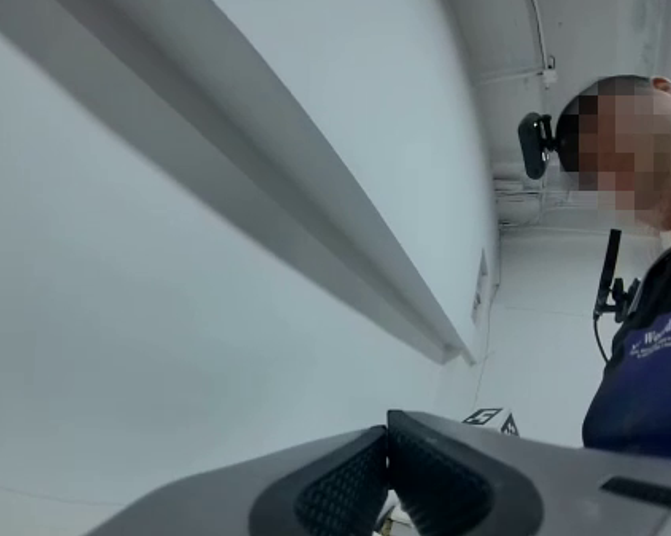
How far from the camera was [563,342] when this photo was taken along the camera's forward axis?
1474 mm

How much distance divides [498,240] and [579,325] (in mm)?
1225

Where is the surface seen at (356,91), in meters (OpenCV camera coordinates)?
(0.028, -0.339, 0.413)

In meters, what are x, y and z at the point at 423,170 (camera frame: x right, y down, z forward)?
(0.250, -0.293, 0.659)

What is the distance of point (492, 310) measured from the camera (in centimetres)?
202.8

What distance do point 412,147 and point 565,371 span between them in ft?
7.357

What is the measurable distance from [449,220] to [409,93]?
0.491m

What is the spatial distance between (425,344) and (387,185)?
0.965m

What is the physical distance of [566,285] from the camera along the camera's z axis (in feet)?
5.496

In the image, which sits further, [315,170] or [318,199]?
[318,199]

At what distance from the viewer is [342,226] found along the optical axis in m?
0.618

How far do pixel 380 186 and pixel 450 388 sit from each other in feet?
5.506

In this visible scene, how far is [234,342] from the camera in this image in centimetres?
43.9

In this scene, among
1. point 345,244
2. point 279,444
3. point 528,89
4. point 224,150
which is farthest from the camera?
point 528,89

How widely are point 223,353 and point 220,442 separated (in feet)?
0.614

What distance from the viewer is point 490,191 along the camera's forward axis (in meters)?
1.731

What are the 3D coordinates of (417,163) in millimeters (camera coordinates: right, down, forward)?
(217, -298, 621)

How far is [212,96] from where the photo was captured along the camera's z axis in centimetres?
36.7

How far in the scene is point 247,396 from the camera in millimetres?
451

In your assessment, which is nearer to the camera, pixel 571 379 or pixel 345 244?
pixel 345 244

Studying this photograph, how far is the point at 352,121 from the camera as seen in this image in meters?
0.410

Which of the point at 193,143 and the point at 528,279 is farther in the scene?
the point at 528,279

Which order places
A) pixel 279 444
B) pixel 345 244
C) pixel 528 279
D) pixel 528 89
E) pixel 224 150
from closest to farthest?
pixel 224 150 → pixel 279 444 → pixel 345 244 → pixel 528 89 → pixel 528 279
